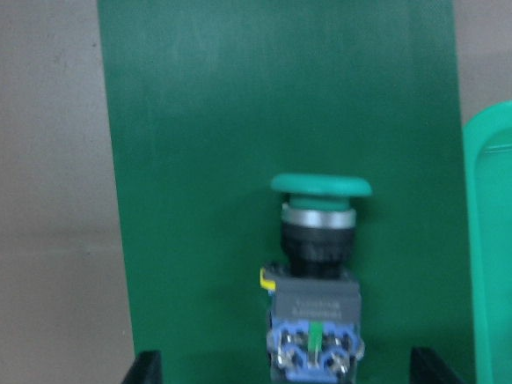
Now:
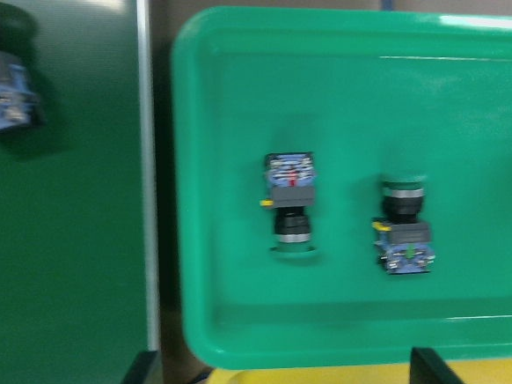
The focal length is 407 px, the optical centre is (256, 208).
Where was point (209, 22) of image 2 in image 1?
[505, 126]
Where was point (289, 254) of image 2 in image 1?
out of view
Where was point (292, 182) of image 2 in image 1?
out of view
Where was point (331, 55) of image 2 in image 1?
out of view
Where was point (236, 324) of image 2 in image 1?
out of view
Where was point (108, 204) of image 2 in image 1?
out of view
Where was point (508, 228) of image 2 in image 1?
out of view
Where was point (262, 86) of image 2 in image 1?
out of view
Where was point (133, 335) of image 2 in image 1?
out of view
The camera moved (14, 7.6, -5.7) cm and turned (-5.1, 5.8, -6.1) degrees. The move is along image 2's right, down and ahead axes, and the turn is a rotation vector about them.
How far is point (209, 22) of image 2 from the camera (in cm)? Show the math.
In image 1: (505, 126)
Lens distortion: small
With the camera's turn undone = (505, 126) rotated by (5.1, -5.8, 6.1) degrees = (464, 117)
Shift in x = 464 - 209 = 255 px
Pixels from centre = 464 - 256 = 208 px
Depth = (focal length * move right - pixels from centre * move ahead) / shift = (407 * 14 - 208 * (-5.7)) / 255 = (5698 - (-1185.6)) / 255 = 6883.6 / 255 = 27.0 cm
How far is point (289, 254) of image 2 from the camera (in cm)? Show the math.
In image 1: out of view, so can't triangulate
Estimated depth ≈ 30.0 cm
